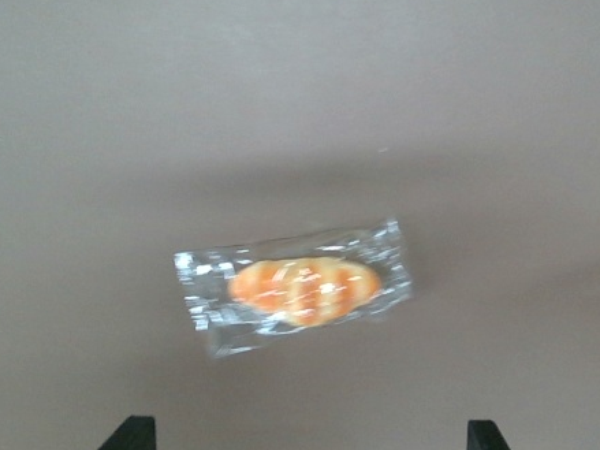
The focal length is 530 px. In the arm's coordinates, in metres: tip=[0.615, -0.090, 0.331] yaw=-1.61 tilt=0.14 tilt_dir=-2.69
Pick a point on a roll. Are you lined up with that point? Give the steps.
Roll: at (300, 287)
Going straight down, the gripper lands at: (305, 183)
Gap right in the picture ≈ -0.009 m
Gap up in the picture ≈ -0.095 m
Picture right, in the arm's axes = (cos(yaw), sin(yaw)) = (cos(-1.61), sin(-1.61)) = (-0.039, -0.999)
Picture up, in the arm's axes = (-sin(yaw), cos(yaw)) = (0.999, -0.039)
Move = gap right × picture right + gap up × picture up = -0.009 × (-0.039, -0.999) + (-0.095) × (0.999, -0.039) = (-0.095, 0.013) m
Target = tip + move = (0.615, -0.090) + (-0.095, 0.013) = (0.520, -0.077) m
Length of the move = √((-0.095)² + 0.013²) = 0.096 m
Lined up (within 0.02 m)? 0.096 ≥ 0.02, so no
